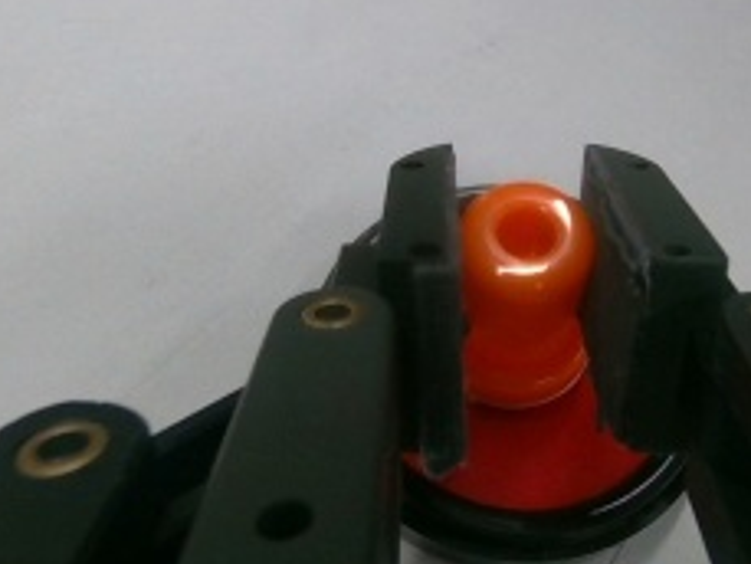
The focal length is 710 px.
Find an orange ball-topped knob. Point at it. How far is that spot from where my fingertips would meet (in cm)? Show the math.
Where the fingertips would meet: at (500, 248), depth ≈ 10.8 cm
Orange ball-topped knob: at (523, 224), depth ≈ 9.8 cm
Forward = object depth - fingertip depth = 9.8 - 10.8 = -1.0 cm
Right of the fingertips ≈ 0.3 cm
Down from the fingertips ≈ -0.3 cm
Total distance = sqrt(forward^2 + right^2 + down^2) = sqrt((-1.0)^2 + 0.3^2 + (-0.3)^2) = 1.1 cm
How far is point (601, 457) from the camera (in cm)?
10.9
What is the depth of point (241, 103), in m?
0.16
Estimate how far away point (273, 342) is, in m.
0.07
